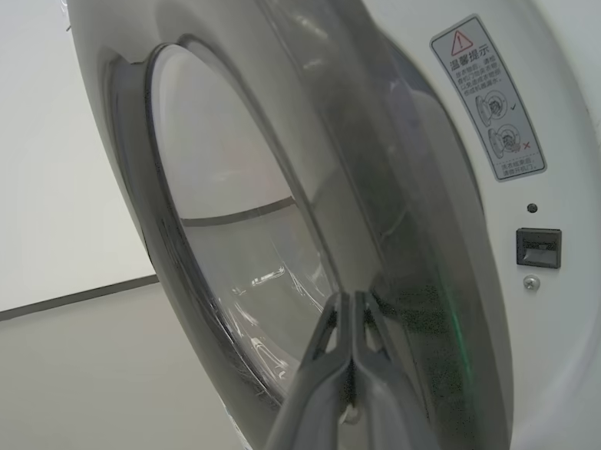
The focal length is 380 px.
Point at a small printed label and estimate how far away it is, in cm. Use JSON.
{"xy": [463, 47], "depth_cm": 18.1}
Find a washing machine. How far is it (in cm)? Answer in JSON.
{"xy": [508, 147], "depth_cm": 18.5}
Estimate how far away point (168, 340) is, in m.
1.127
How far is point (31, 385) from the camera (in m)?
1.059
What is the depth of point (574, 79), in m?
0.151
